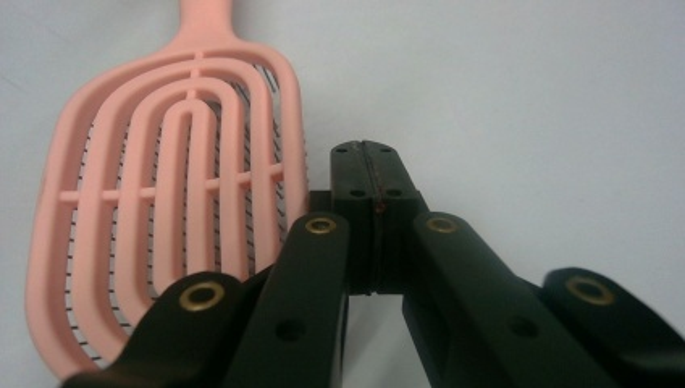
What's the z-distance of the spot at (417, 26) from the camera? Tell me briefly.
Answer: I'd estimate 16.2 cm.
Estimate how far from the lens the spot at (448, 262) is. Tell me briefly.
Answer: Its depth is about 6.6 cm.
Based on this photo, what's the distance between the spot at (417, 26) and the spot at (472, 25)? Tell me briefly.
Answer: That's roughly 2.6 cm.
